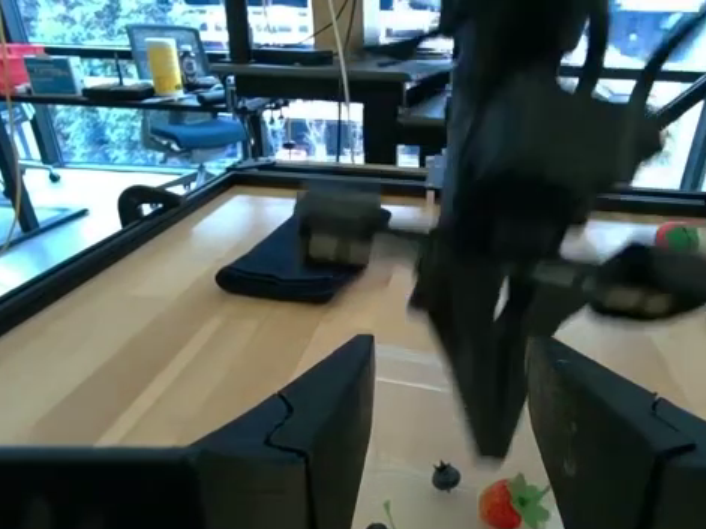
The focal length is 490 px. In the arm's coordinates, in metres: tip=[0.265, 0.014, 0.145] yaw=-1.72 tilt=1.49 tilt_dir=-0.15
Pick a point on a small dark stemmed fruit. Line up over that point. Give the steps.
Small dark stemmed fruit: pixel (445, 478)
Where the gripper would land: below the picture
Gap right in the picture ≈ 0.017 m
Gap up in the picture ≈ 0.108 m
Picture right, in the arm's axes = (cos(yaw), sin(yaw)) = (cos(-1.72), sin(-1.72)) = (-0.149, -0.989)
Picture up, in the arm's axes = (-sin(yaw), cos(yaw)) = (0.989, -0.149)
Move = gap right × picture right + gap up × picture up = 0.017 × (-0.149, -0.989) + 0.108 × (0.989, -0.149) = (0.104, -0.033) m
New position = tip + move = (0.265, 0.014) + (0.104, -0.033) = (0.369, -0.019) m
Length of the move = √(0.104² + (-0.033)²) = 0.109 m
Lined up to begin with (within 0.02 m)? 0.109 ≥ 0.02, so no
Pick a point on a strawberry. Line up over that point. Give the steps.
Strawberry: pixel (510, 501)
Where the gripper would land: below the picture
Gap right in the picture ≈ 0.049 m
Gap up in the picture ≈ 0.089 m
Picture right, in the arm's axes = (cos(yaw), sin(yaw)) = (cos(-1.72), sin(-1.72)) = (-0.149, -0.989)
Picture up, in the arm's axes = (-sin(yaw), cos(yaw)) = (0.989, -0.149)
Move = gap right × picture right + gap up × picture up = 0.049 × (-0.149, -0.989) + 0.089 × (0.989, -0.149) = (0.081, -0.062) m
New position = tip + move = (0.265, 0.014) + (0.081, -0.062) = (0.346, -0.048) m
Length of the move = √(0.081² + (-0.062)²) = 0.102 m
Lined up to begin with (within 0.02 m)? 0.102 ≥ 0.02, so no
